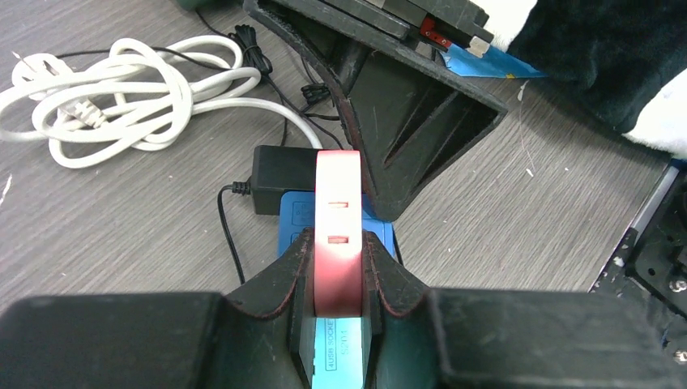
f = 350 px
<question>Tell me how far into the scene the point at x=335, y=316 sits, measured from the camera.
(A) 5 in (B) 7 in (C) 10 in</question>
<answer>A</answer>
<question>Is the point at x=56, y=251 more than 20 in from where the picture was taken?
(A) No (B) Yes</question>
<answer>A</answer>
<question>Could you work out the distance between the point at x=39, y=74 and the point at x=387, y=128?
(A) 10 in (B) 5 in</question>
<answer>A</answer>
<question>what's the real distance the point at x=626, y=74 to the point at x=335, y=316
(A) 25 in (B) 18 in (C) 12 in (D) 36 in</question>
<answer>C</answer>
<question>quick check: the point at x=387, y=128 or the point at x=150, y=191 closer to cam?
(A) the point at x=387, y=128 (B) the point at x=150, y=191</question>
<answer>A</answer>
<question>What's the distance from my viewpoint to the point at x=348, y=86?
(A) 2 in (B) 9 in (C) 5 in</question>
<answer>C</answer>
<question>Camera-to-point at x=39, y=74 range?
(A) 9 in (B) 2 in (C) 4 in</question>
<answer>A</answer>
